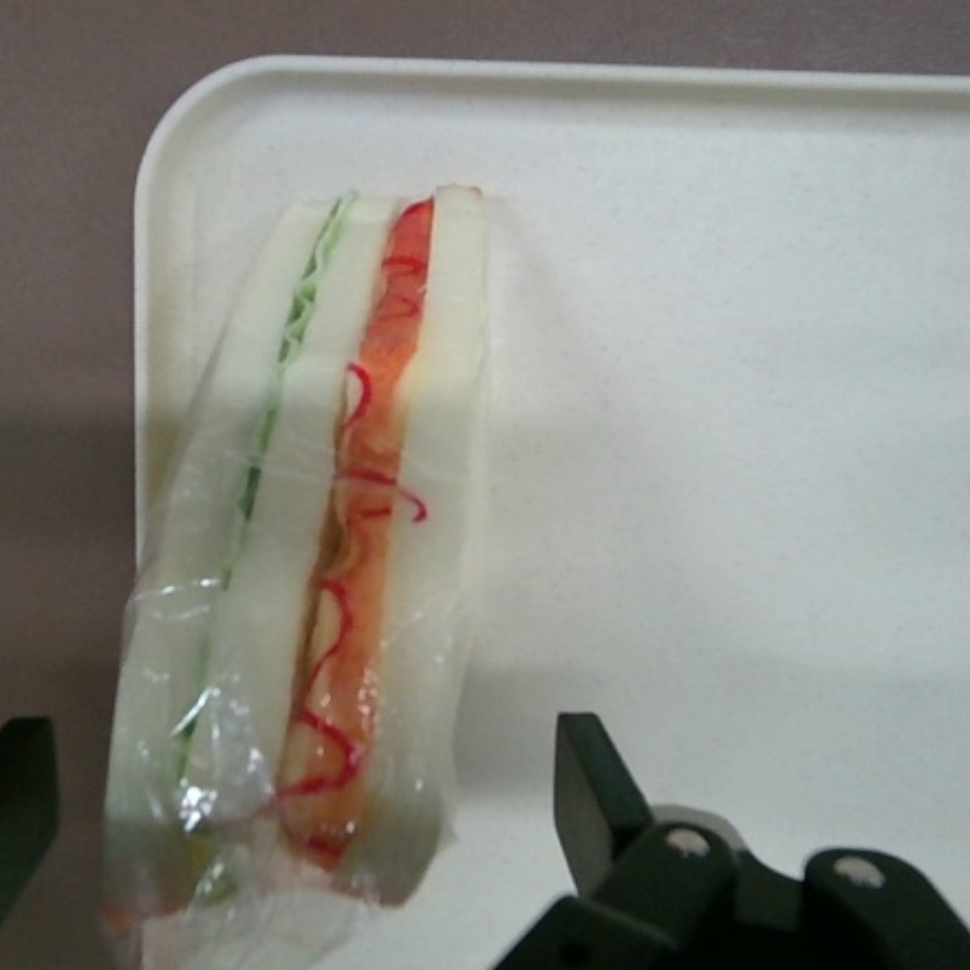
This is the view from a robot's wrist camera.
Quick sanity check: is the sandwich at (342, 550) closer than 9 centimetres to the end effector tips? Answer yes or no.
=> yes
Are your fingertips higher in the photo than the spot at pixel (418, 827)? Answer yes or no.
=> yes
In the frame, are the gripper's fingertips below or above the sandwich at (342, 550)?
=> below
